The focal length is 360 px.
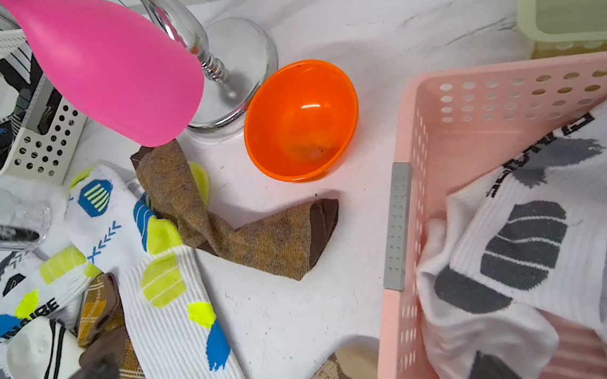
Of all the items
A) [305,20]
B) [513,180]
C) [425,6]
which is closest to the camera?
[513,180]

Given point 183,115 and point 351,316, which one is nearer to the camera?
point 183,115

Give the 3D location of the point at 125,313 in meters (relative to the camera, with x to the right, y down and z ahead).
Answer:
(-0.186, 0.120, 0.374)

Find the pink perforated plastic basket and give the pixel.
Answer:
(410,328)

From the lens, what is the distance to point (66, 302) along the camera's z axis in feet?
1.400

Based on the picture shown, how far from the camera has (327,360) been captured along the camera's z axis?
0.309 meters

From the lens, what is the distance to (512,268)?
0.221 metres

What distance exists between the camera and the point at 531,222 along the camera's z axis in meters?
0.229

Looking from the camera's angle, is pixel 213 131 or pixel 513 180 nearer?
pixel 513 180

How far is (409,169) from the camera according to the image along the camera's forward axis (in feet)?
0.814

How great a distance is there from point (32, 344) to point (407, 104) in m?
0.468

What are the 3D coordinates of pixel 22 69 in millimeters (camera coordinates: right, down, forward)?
(-446, -178, 544)

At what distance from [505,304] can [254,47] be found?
1.129 feet

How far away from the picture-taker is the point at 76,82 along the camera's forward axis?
221mm

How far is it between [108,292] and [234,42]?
0.308 m

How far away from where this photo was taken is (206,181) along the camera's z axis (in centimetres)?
41.1

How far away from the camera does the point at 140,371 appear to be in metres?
0.355

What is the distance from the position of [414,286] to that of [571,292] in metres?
0.097
